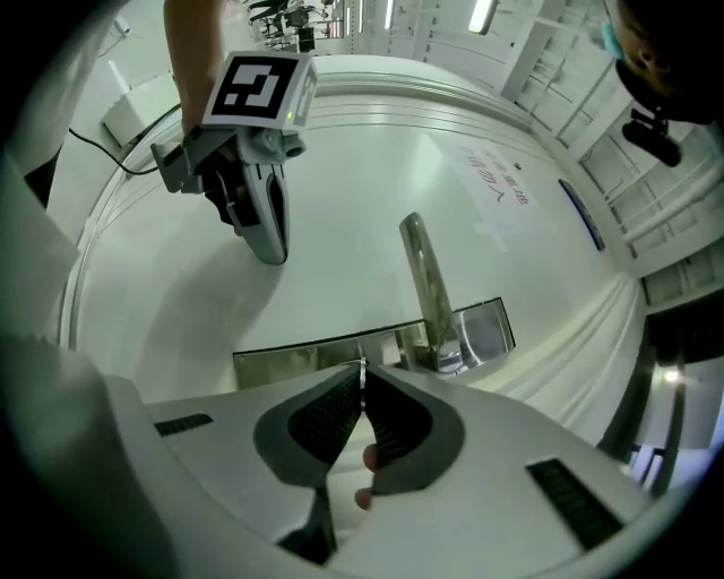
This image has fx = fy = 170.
Tell me if the plate located at (306, 357) is beyond 7 cm from the camera. (yes/no)
=> Yes.
Tell me if pixel (293, 222) is beyond 10 cm from the camera. (yes/no)
=> Yes.
Tell me if the handle located at (424, 282) is beyond 30 cm from the camera. (yes/no)
=> No.
Tell me if pixel (466, 353) is beyond 40 cm from the camera. (yes/no)
=> No.
Tell me if pixel (482, 356) is beyond 10 cm from the camera. (yes/no)
=> Yes.
Tell me if pixel (224, 181) is beyond 7 cm from the camera. (yes/no)
=> Yes.
What is the distance between the plate located at (306, 357) and the handle located at (424, 282), measured point to point? (in cm) Just the number.
=> 13
From this vantage point, how far off is pixel (372, 295)? (in cm) Just the number.
=> 18
